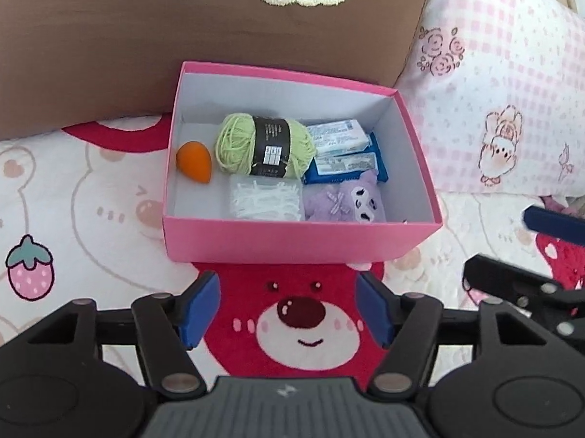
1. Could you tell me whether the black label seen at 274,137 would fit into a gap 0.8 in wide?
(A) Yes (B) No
B
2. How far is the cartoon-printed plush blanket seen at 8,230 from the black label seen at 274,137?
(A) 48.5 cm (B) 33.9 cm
B
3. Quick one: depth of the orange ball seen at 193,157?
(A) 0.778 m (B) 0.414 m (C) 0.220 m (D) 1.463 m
B
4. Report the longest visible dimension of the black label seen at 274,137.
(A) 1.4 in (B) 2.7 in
B
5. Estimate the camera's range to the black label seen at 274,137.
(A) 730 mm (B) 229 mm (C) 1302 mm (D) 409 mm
D
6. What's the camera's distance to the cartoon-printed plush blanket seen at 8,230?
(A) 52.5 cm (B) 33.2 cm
B
